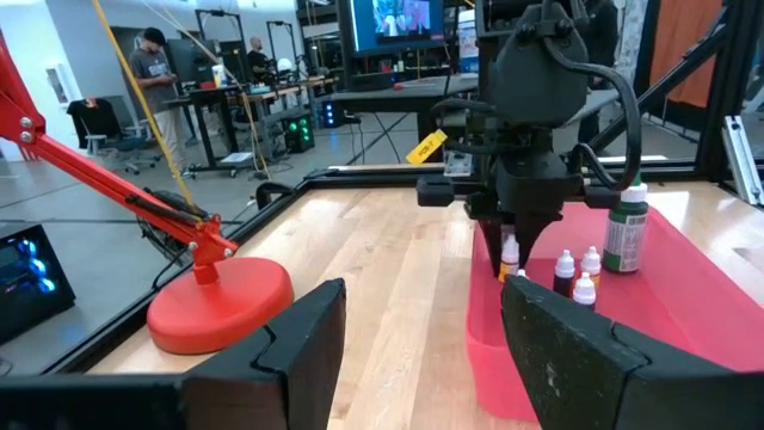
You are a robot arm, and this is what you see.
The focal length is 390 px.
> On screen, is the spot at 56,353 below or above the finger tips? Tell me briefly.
In the image, the spot at 56,353 is below the finger tips.
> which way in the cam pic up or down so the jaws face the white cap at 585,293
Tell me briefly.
Down, toward the white cap at 585,293.
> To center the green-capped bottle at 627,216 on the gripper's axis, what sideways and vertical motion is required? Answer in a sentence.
The gripper should go 9.3 in to the right and 3.0 in down.
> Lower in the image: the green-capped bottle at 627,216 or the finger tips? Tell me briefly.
In the image, the finger tips appear lower than the green-capped bottle at 627,216.
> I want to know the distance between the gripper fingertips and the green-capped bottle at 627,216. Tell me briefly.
Roughly 14.5 in.
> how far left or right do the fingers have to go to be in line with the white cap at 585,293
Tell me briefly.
Just about 6.5 in to the right.
